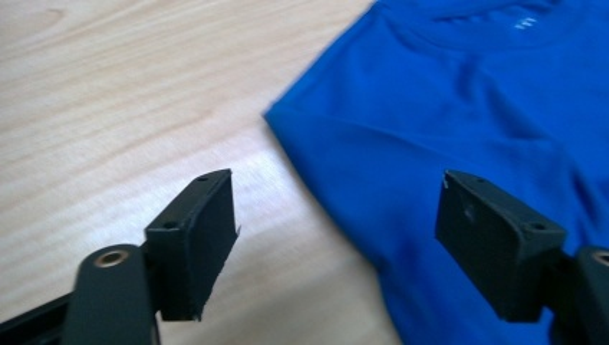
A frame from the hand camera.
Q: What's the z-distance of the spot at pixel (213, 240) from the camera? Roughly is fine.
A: approx. 80 mm
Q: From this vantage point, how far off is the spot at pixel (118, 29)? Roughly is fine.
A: approx. 160 mm
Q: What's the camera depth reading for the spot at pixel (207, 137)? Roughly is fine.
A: approx. 137 mm
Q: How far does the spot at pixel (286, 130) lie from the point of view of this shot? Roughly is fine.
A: approx. 140 mm
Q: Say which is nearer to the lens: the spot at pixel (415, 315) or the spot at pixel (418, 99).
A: the spot at pixel (415, 315)
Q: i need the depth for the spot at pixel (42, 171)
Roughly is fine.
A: approx. 126 mm
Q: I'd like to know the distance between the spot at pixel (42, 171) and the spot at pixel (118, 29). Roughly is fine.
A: approx. 82 mm
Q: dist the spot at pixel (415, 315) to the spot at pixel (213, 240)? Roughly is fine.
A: approx. 79 mm
